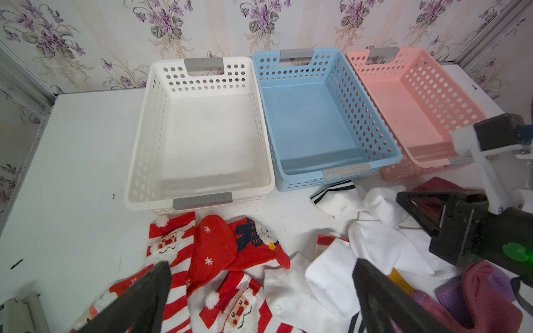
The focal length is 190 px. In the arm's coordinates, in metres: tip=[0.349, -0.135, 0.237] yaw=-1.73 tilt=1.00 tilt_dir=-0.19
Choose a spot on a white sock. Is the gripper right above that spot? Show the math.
White sock: at (328, 273)
Spot straight below the gripper: (256, 277)
Gap right in the image ≈ 0.102 m
Gap up in the image ≈ 0.004 m
Image right, in the arm's axes = (cos(yaw), sin(yaw)) = (cos(-1.73), sin(-1.73)) = (-0.159, -0.987)
Image up, in the arm's axes = (-sin(yaw), cos(yaw)) = (0.987, -0.159)
Move = gap right × image right + gap up × image up = 0.102 × (-0.159, -0.987) + 0.004 × (0.987, -0.159) = (-0.012, -0.101) m
New position = tip + move = (0.349, -0.135) + (-0.012, -0.101) = (0.337, -0.236) m
Distance to move = √((-0.012)² + (-0.101)²) = 0.102 m
Lined up (within 0.02 m)? 0.102 ≥ 0.02, so no
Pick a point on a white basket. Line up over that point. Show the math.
White basket: at (202, 162)
Spot straight below the gripper: (256, 277)
Gap right in the image ≈ -0.111 m
Gap up in the image ≈ 0.187 m
Image right, in the arm's axes = (cos(yaw), sin(yaw)) = (cos(-1.73), sin(-1.73)) = (-0.159, -0.987)
Image up, in the arm's axes = (-sin(yaw), cos(yaw)) = (0.987, -0.159)
Move = gap right × image right + gap up × image up = -0.111 × (-0.159, -0.987) + 0.187 × (0.987, -0.159) = (0.202, 0.080) m
New position = tip + move = (0.349, -0.135) + (0.202, 0.080) = (0.551, -0.055) m
Distance to move = √(0.202² + 0.080²) = 0.217 m
Lined up before the move (within 0.02 m)? 0.217 ≥ 0.02, so no
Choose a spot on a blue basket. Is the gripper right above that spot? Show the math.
Blue basket: at (332, 141)
Spot straight below the gripper: (256, 277)
Gap right in the image ≈ 0.163 m
Gap up in the image ≈ 0.246 m
Image right, in the arm's axes = (cos(yaw), sin(yaw)) = (cos(-1.73), sin(-1.73)) = (-0.159, -0.987)
Image up, in the arm's axes = (-sin(yaw), cos(yaw)) = (0.987, -0.159)
Move = gap right × image right + gap up × image up = 0.163 × (-0.159, -0.987) + 0.246 × (0.987, -0.159) = (0.217, -0.200) m
New position = tip + move = (0.349, -0.135) + (0.217, -0.200) = (0.566, -0.335) m
Distance to move = √(0.217² + (-0.200)²) = 0.295 m
Lined up (within 0.02 m)? 0.295 ≥ 0.02, so no
